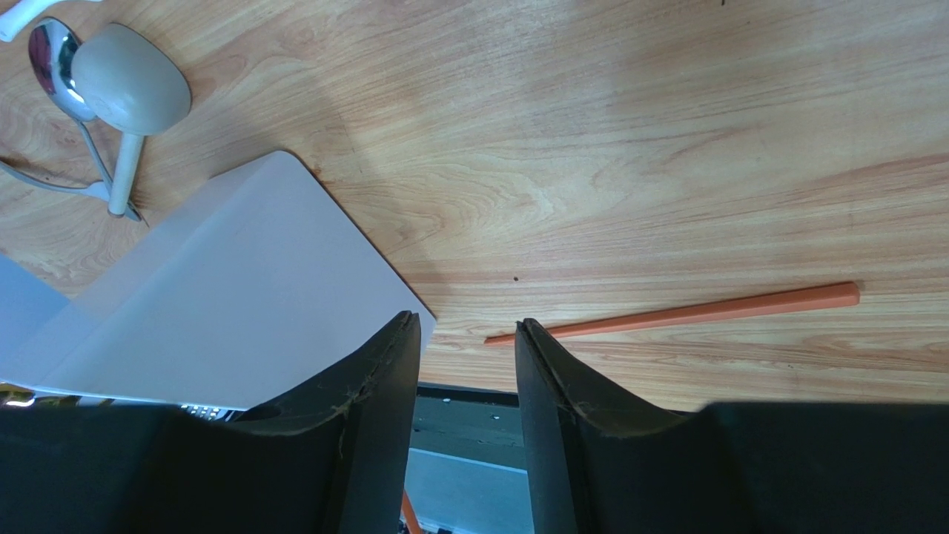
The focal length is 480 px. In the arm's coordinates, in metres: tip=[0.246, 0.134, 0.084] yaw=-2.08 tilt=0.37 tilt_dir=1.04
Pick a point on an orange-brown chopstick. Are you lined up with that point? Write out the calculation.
Orange-brown chopstick: at (838, 295)
Where the gripper would land: (532, 178)
Offset right in the picture ≈ 0.120 m
Offset up in the picture ≈ -0.016 m
Picture right, in the arm's axes = (cos(yaw), sin(yaw)) = (cos(-2.08), sin(-2.08)) = (-0.487, -0.873)
Picture up, in the arm's axes = (-sin(yaw), cos(yaw)) = (0.873, -0.487)
Move = offset right × picture right + offset up × picture up = 0.120 × (-0.487, -0.873) + (-0.016) × (0.873, -0.487) = (-0.072, -0.097) m
Goal = tip + move = (0.246, 0.134) + (-0.072, -0.097) = (0.174, 0.037) m
Length of the move = √((-0.072)² + (-0.097)²) = 0.121 m
Lined up (within 0.02 m)? 0.121 ≥ 0.02, so no
